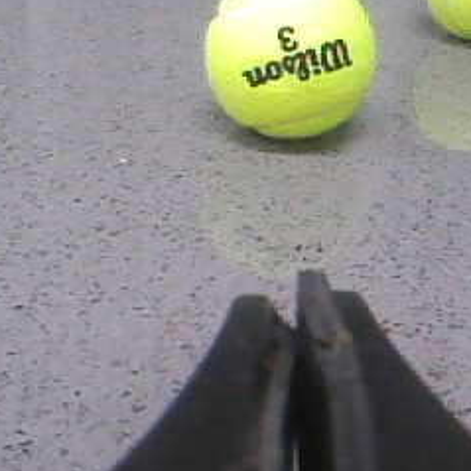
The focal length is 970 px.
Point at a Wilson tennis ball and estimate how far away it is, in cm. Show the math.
Position in the image: (290, 54)
Edge pixels: (205, 52), (377, 52)
Span in the image = 377 − 205 = 172 px
True span ≈ 6.4 cm
Distance from the camera = focal length × true span ÷ span in the image = 970 × 6.4 ÷ 172 = 36.1 cm
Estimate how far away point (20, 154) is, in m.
0.360
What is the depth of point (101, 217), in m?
0.320
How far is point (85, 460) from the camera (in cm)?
21.7
